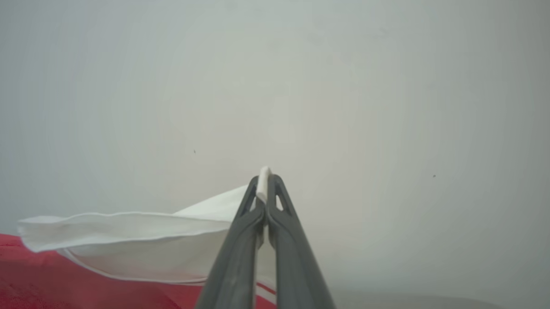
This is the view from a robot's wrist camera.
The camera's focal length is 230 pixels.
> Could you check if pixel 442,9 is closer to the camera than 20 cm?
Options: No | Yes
No
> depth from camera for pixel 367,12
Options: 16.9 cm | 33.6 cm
33.6 cm
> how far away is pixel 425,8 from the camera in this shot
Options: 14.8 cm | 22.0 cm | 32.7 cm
32.7 cm
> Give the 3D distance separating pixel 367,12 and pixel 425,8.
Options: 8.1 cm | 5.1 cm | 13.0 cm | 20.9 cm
8.1 cm
